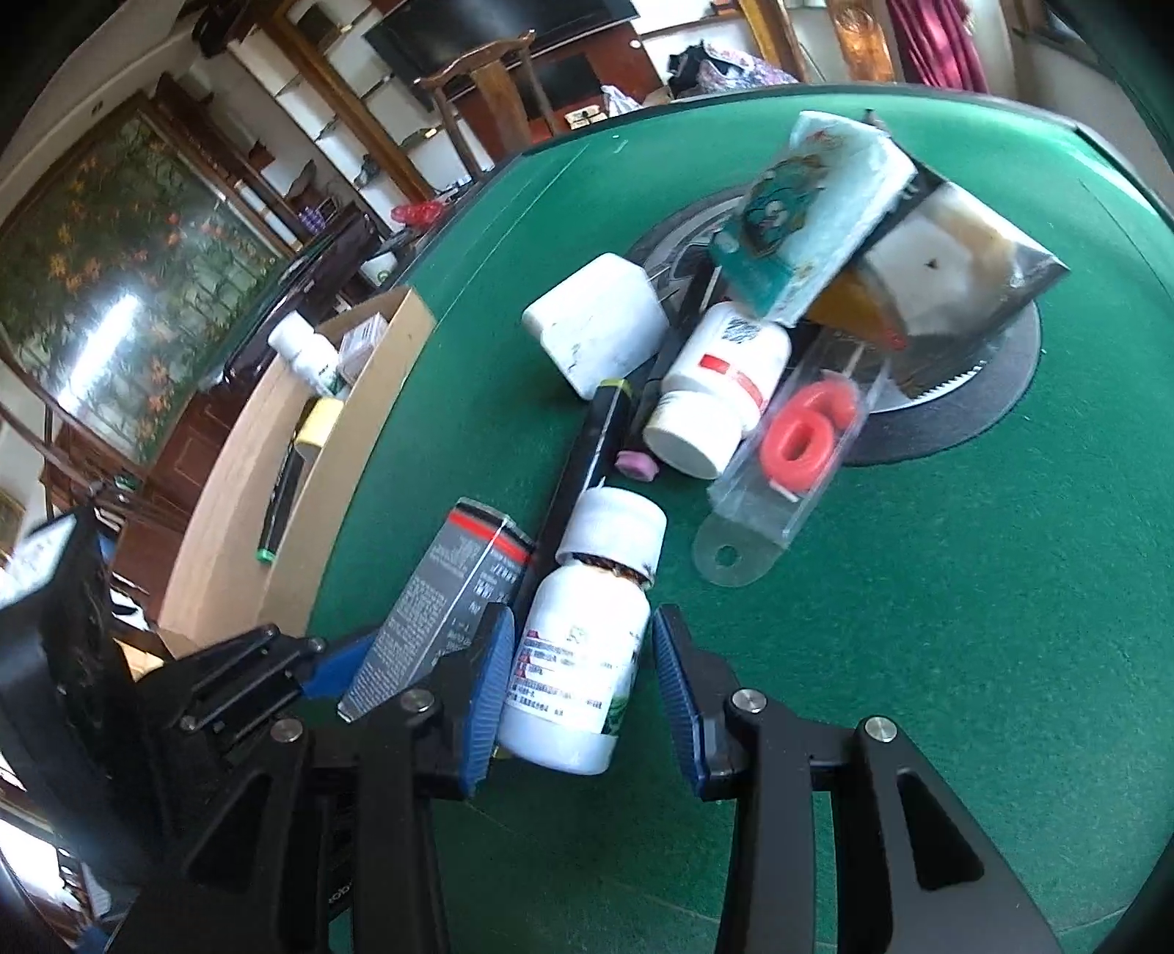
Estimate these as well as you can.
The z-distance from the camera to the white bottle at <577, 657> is 10.5cm.
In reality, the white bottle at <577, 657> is 3.0cm wide.
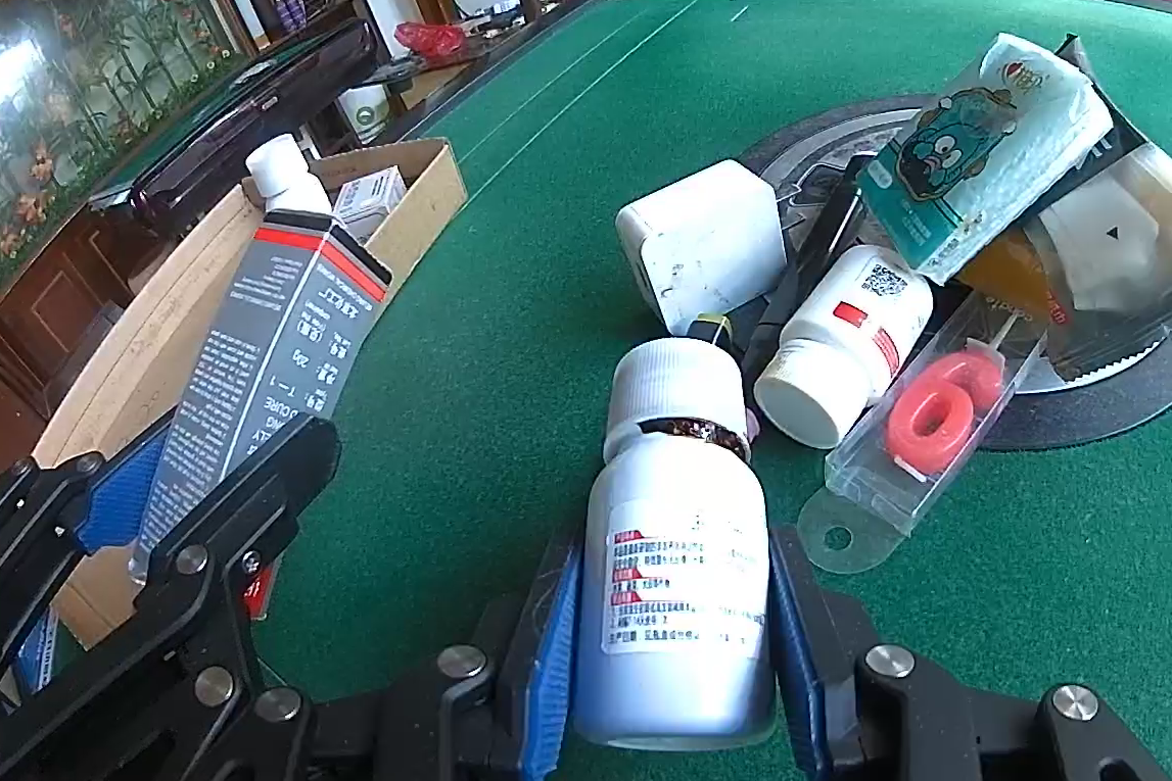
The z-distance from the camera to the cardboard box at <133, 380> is 29.1cm.
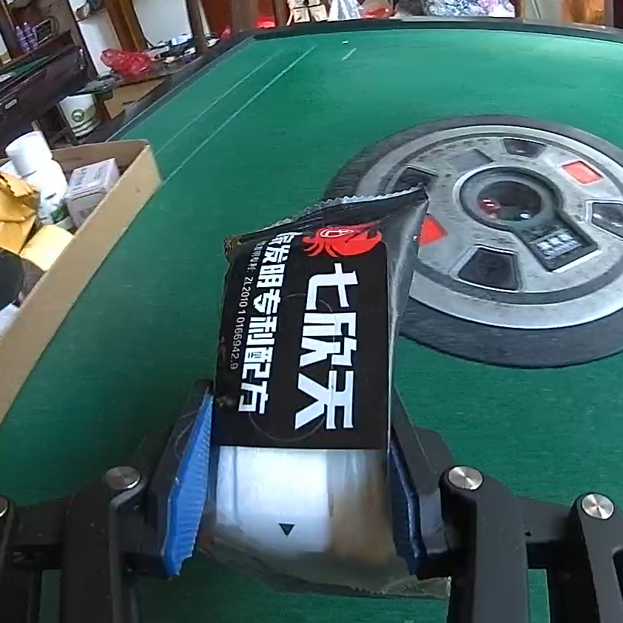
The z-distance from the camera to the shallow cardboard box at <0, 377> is 20.7cm.
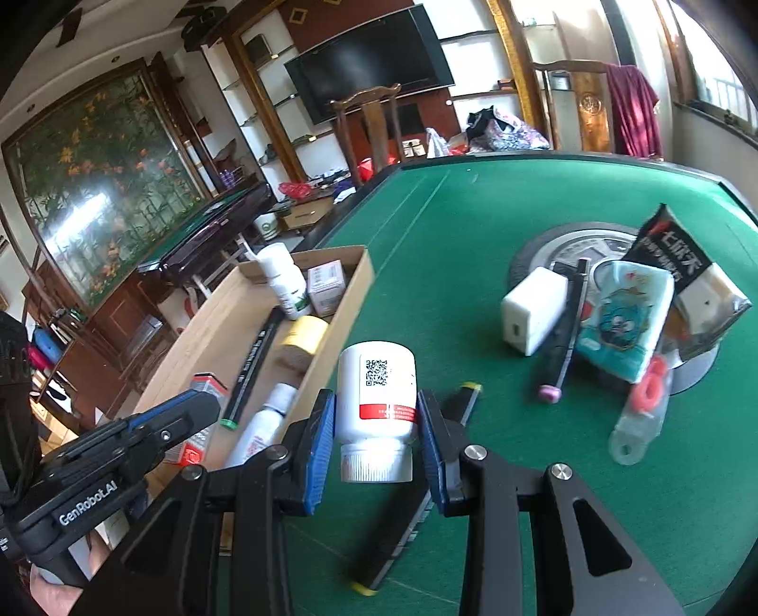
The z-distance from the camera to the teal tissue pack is 13.4cm.
